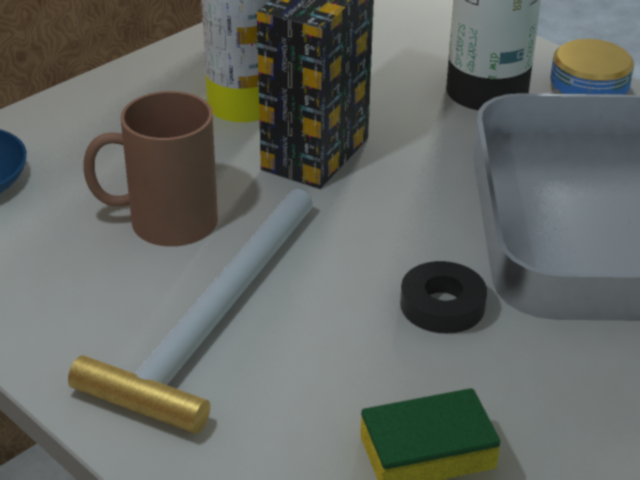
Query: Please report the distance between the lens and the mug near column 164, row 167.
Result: 105.4 cm
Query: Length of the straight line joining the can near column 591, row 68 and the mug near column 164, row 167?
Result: 49.3 cm
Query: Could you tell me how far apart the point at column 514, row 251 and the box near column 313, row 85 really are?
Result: 23.2 cm
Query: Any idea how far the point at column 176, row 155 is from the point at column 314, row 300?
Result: 16.9 cm
